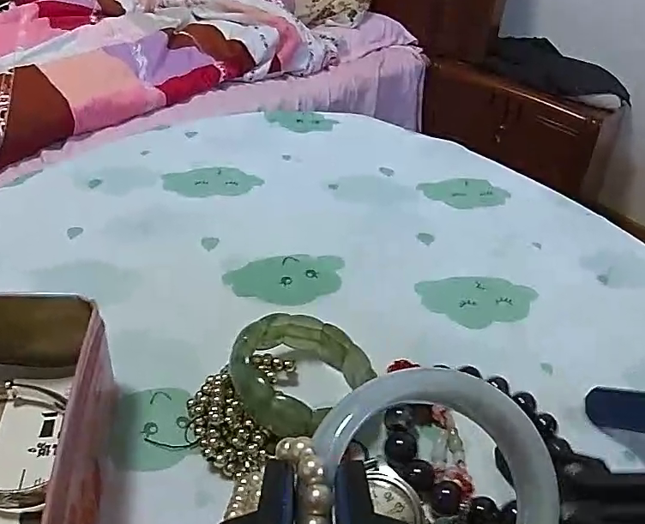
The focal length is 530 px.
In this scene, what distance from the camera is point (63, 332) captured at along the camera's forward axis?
0.203 m

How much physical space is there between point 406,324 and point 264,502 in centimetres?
17.5

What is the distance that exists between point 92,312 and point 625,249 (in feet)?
1.128

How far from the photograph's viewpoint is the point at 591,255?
328 mm

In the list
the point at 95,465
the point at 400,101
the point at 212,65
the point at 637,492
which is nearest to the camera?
the point at 637,492

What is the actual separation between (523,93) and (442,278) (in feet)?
3.959

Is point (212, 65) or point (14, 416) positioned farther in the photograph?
point (212, 65)

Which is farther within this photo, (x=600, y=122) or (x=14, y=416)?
(x=600, y=122)

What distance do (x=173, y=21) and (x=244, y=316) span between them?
114.6 centimetres

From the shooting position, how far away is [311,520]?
10.7 centimetres

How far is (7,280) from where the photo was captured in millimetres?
265

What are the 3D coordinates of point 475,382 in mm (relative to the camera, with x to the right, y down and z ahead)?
(41, 31, 134)

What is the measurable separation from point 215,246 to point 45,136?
63.0cm

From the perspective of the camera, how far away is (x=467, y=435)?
20.7 cm

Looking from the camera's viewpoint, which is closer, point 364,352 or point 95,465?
point 95,465

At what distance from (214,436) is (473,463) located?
4.09 inches

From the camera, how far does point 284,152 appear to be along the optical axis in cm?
40.9

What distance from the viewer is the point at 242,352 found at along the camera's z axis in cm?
20.5

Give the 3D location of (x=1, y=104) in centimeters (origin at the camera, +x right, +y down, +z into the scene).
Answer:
(-51.0, -27.4, 71.4)

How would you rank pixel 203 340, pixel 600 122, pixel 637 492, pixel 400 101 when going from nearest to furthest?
pixel 637 492 < pixel 203 340 < pixel 600 122 < pixel 400 101

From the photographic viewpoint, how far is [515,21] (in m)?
1.541

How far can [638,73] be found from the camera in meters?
1.358

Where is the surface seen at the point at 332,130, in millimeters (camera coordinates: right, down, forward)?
(9, -114, 447)
